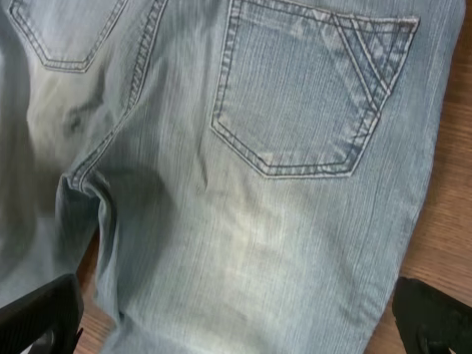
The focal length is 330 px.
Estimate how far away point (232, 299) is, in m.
0.276
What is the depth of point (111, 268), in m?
0.304
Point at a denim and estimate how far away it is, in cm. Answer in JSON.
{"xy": [208, 124], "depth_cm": 27.0}
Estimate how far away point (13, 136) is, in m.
0.343
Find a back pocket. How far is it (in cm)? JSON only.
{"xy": [313, 61], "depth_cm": 23.7}
